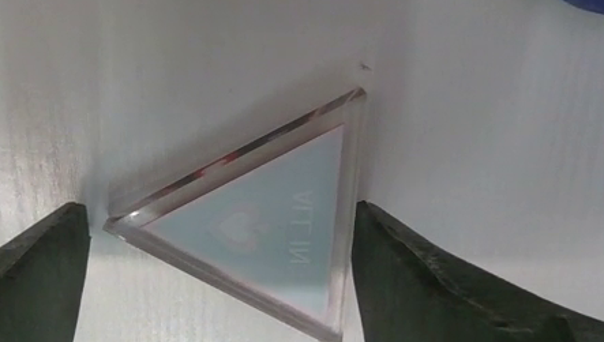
Q1. closer to camera: the surface at (10, 164) or the surface at (304, 334)? Answer in a sentence.
A1. The surface at (10, 164) is closer.

Q2. Which is farther out, the surface at (436, 326) or the surface at (499, 162)? Answer in a sentence.
A2. The surface at (499, 162) is further.

Q3. Would you say the surface at (349, 169) sits under 8.8 cm away from the camera? (Y/N)
A3. N

Q4. Report the depth value at the surface at (539, 52). Answer in a sentence.
A4. That's 14.3 cm.

